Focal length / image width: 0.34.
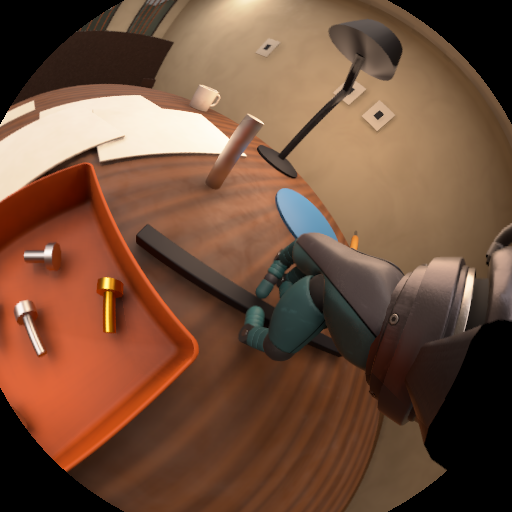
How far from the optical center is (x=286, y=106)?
1.101 metres

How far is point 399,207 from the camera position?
3.345 ft

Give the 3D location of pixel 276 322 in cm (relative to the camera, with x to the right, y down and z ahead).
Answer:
(1.1, 3.6, 8.9)

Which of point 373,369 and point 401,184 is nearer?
point 373,369

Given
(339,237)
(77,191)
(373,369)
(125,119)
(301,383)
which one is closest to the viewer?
(373,369)

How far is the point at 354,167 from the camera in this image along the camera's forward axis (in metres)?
1.096

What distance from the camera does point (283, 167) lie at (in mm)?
455

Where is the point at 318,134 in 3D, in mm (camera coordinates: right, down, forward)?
(511, -994, 1112)

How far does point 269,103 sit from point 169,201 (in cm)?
165.8

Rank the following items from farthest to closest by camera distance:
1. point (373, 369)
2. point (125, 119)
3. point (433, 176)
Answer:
point (433, 176) → point (125, 119) → point (373, 369)

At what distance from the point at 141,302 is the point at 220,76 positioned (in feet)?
7.569

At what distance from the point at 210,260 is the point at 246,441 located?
0.614ft

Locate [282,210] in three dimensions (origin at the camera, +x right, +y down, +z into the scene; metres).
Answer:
(0.049, -0.085, 0.313)

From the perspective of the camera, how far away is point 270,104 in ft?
3.773

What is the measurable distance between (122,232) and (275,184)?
33.7 centimetres

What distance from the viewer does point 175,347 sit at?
11.0 cm

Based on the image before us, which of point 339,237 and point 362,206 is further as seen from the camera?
point 362,206

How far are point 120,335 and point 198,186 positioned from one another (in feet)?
0.678

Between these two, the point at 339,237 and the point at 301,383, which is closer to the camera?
the point at 301,383

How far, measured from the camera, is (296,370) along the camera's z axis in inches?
6.42

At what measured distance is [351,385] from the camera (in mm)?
196

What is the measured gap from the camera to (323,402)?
6.08 inches

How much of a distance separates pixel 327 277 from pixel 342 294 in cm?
1.4
